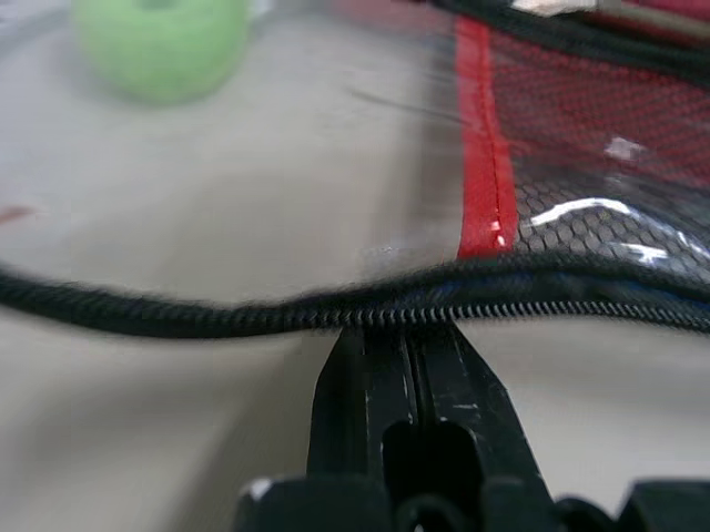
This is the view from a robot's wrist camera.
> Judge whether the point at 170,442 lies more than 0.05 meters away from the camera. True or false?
true
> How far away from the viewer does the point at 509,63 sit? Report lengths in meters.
about 0.157 meters
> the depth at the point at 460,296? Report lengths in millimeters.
about 74 millimeters
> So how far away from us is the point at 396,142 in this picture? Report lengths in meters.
about 0.155 meters
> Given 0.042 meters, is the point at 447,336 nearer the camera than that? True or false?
false
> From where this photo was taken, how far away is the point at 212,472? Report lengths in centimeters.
about 8.5 centimeters
